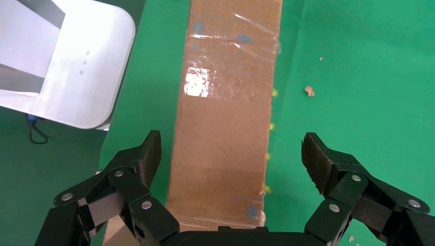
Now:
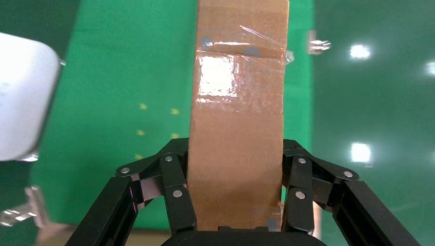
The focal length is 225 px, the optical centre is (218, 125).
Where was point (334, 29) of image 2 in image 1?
out of view
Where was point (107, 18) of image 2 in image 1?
out of view
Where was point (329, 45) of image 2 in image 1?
out of view
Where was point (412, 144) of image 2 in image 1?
out of view
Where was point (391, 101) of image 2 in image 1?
out of view
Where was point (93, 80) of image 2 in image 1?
[171, 43]
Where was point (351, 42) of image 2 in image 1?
out of view
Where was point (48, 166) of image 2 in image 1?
[119, 146]
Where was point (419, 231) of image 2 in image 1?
out of view
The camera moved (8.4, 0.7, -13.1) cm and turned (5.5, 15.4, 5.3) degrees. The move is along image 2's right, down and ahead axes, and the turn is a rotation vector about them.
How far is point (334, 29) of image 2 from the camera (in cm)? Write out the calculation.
Match in image 1: out of view, so can't triangulate
Depth by eye ≈ 67.5 cm
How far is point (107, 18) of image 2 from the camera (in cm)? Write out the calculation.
Match in image 1: out of view, so can't triangulate
Depth by eye ≈ 54.8 cm
